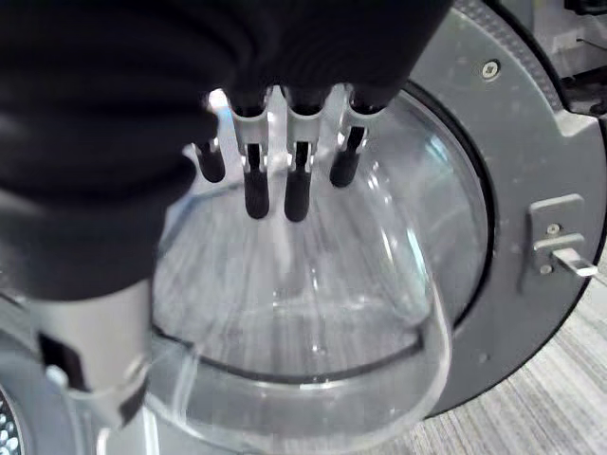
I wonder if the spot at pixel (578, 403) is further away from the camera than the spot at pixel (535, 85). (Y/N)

Y

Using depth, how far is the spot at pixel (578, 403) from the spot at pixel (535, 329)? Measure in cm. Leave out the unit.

32

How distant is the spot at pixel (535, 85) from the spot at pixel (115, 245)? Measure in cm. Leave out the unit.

22

